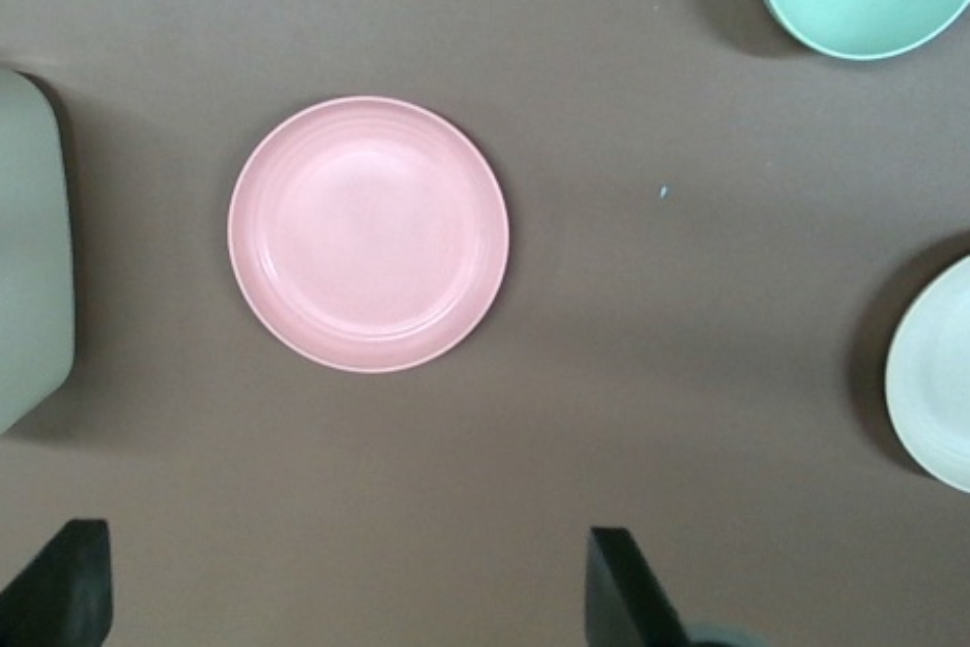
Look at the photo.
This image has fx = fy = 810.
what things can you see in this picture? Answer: there's a pink plate, part of a mint green dish, part of a whitish round dish, part of a grey-green object with rounded corners, and two dark gripper fingers.
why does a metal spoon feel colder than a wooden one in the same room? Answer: metal conducts heat away from your hand faster than wood does, so it feels colder even at the same temperature.
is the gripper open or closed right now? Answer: it's open, with a wide gap between the two fingers.
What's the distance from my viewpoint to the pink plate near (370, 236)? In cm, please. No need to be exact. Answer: 59 cm.
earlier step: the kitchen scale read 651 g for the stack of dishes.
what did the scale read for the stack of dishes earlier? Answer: 651 g
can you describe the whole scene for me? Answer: it's a view looking down at a plain brownish-grey surface with a pink plate lying in the upper left part of the picture. a mint green dish and a whitish round dish are cut off at the right side, and a grey-green object is cut off at the left. two dark gripper fingers poke in from the bottom.
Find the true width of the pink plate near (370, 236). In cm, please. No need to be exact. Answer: 20 cm.
